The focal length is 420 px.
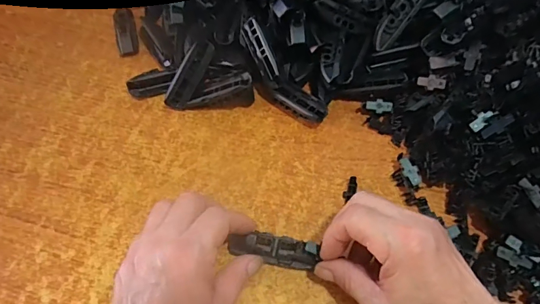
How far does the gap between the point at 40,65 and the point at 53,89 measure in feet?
0.129

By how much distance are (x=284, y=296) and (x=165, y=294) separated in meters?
0.105

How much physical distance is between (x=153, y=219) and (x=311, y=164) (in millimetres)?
154

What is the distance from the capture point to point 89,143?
1.301 ft

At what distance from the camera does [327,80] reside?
0.397m

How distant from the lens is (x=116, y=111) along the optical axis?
1.376ft

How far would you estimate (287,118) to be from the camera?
1.365 ft

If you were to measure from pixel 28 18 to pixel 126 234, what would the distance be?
312 mm

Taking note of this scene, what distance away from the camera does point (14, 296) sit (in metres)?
0.320

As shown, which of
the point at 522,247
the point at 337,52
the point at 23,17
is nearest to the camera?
the point at 522,247

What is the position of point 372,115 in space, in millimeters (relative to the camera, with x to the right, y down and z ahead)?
(101, -36, 411)

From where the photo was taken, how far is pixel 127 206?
362mm

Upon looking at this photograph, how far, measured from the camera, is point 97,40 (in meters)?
0.472

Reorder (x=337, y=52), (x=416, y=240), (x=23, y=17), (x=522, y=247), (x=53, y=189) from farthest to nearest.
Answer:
1. (x=23, y=17)
2. (x=337, y=52)
3. (x=53, y=189)
4. (x=522, y=247)
5. (x=416, y=240)

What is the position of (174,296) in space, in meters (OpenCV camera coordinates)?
(-0.058, 0.087, 0.251)

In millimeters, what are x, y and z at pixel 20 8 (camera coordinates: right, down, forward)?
(-296, -171, 497)

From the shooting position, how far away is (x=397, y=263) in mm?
256

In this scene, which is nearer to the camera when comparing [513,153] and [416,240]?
[416,240]

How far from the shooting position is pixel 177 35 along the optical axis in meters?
0.452

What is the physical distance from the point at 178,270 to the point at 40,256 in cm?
15.1

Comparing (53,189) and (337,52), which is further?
(337,52)

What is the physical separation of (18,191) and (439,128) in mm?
378

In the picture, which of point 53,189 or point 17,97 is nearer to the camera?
point 53,189
